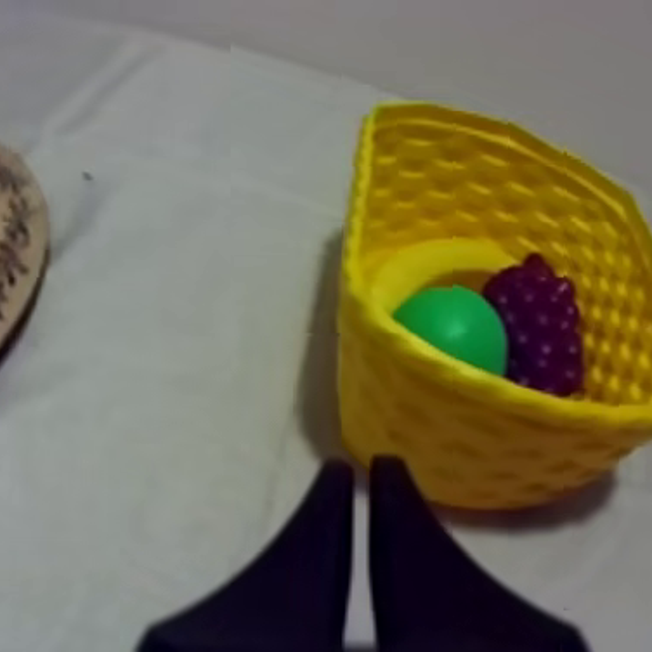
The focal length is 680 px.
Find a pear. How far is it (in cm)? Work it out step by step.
Pixel: (451, 326)
Opposite edges: (411, 295), (506, 348)
Span in pixels = √((506 − 411)² + (348 − 295)²) = 109 px
Actual span ≈ 5.6 cm
Depth = focal length × actual span / span in pixels = 680 × 5.6 / 109 = 34.9 cm
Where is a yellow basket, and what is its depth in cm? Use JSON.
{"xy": [515, 434], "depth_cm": 25.1}
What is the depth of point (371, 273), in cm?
37.8
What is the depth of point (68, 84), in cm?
47.5
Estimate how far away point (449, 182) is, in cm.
40.7
